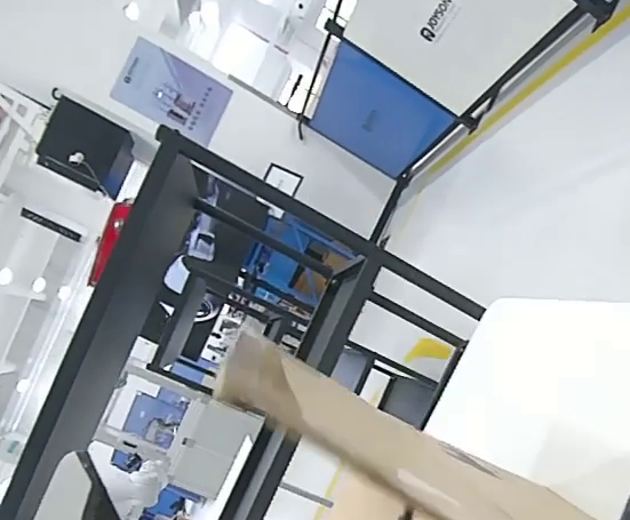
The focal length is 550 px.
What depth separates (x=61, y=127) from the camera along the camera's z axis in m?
3.52

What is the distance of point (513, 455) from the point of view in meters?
0.49

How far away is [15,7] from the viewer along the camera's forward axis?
11.857 feet

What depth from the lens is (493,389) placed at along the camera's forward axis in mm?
602

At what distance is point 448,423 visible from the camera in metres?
0.67

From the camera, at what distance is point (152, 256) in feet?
3.23

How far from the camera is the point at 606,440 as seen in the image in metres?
0.39

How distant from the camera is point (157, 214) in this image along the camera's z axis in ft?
2.92

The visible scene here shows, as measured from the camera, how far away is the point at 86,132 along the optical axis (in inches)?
139.22
